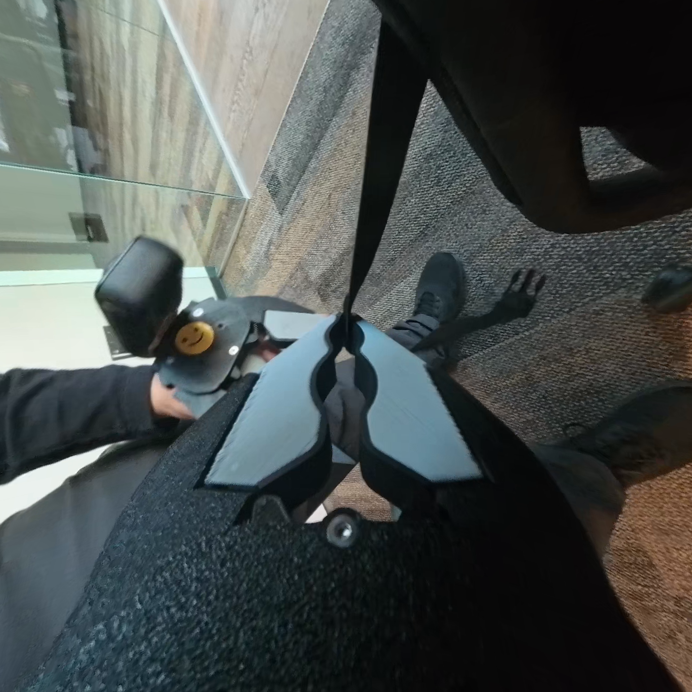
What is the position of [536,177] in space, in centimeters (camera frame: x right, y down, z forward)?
(9.0, -8.0, 13.8)

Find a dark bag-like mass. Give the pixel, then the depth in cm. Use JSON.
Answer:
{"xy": [562, 93], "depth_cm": 9.8}

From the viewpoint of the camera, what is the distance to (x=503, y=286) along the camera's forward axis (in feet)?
1.947

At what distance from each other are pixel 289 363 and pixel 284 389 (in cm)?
1.3

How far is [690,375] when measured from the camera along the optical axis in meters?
0.434

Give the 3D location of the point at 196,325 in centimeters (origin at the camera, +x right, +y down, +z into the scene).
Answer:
(-11.2, -1.6, 21.7)

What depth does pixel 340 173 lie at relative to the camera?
84.5 centimetres

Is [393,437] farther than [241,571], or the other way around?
[393,437]

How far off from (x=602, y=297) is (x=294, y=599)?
0.634m

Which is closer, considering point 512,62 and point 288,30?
point 512,62

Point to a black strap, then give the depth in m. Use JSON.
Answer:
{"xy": [389, 112], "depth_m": 0.086}

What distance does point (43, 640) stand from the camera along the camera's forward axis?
18.2cm

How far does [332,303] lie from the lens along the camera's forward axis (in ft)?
3.244

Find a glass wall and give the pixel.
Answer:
(112, 112)

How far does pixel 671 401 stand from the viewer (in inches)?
16.82

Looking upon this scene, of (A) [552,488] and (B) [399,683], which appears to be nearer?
(B) [399,683]

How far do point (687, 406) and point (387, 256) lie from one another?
62.3 centimetres

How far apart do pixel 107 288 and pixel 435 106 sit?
74.6 centimetres

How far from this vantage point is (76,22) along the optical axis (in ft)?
9.419

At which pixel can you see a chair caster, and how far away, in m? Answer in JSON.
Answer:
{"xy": [666, 288], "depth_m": 0.392}

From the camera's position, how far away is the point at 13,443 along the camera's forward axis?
8.66 inches
